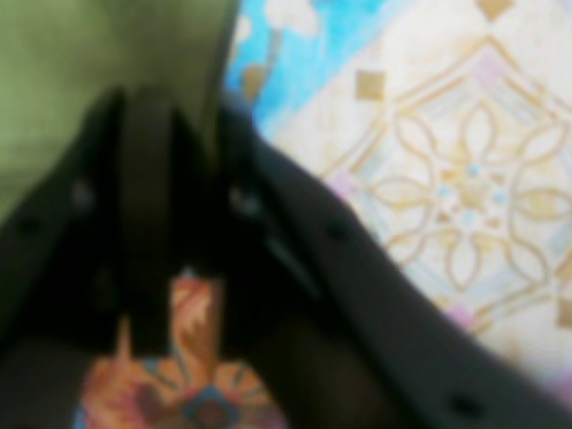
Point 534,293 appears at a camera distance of 17 cm.
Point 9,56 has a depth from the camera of 15 cm.
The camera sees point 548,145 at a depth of 16 cm.
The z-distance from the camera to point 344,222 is 9 cm.
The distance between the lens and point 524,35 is 16 cm.
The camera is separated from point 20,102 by 15 cm.
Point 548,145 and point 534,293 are 4 cm apart.
